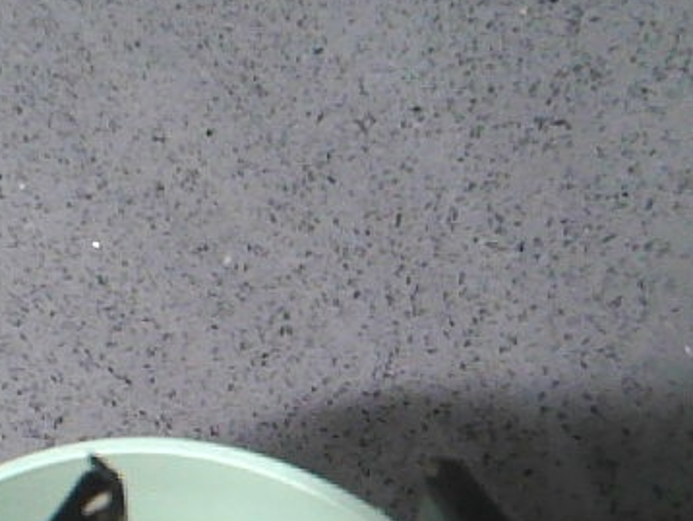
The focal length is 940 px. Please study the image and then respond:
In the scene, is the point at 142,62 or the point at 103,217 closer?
the point at 103,217

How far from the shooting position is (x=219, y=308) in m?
0.30

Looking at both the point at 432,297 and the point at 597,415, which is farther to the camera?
the point at 432,297

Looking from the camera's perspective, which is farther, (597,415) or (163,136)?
(163,136)

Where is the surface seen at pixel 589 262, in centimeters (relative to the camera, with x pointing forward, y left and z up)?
(27.5, -6.8, -0.1)

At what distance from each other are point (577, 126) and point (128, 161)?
0.511 ft

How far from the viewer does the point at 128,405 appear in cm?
29.6

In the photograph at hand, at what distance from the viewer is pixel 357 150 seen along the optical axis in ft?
1.03

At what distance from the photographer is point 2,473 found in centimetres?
19.0

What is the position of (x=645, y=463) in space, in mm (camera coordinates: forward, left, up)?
(248, -75, -51)

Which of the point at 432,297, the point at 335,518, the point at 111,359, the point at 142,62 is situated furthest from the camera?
the point at 142,62

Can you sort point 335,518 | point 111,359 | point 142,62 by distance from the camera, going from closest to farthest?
point 335,518
point 111,359
point 142,62

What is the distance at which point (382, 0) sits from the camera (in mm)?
340

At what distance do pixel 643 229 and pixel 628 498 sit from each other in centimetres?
7.6

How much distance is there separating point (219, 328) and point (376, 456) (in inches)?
2.63

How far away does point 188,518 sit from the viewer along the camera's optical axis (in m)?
0.21

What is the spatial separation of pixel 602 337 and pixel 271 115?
13.7 centimetres

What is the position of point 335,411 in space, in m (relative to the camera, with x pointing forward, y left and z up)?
(0.277, 0.003, -0.044)

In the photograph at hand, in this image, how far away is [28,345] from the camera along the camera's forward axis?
0.32 meters

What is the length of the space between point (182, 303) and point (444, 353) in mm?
88

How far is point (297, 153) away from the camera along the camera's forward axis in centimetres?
32.1

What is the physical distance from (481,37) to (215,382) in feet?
0.47

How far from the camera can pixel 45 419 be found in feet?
0.99
